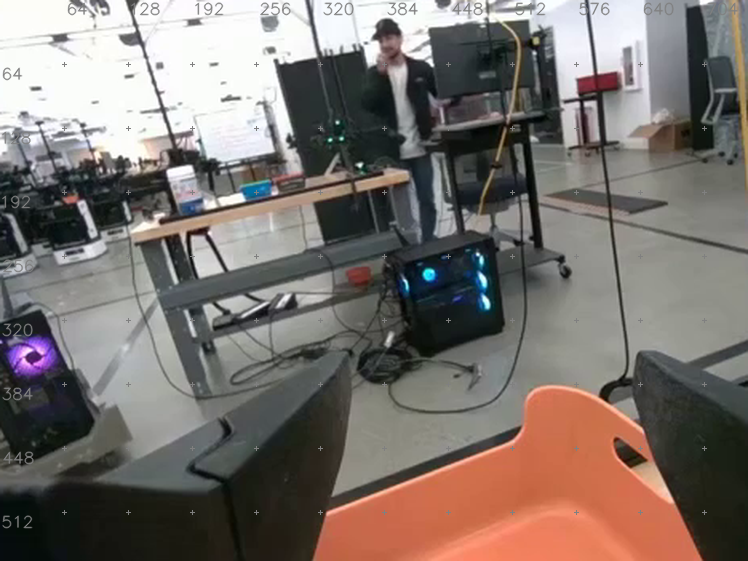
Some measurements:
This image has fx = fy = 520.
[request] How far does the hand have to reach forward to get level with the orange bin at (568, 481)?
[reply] Around 15.4 centimeters.
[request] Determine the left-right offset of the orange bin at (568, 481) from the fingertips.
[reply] 6.5 centimeters right.
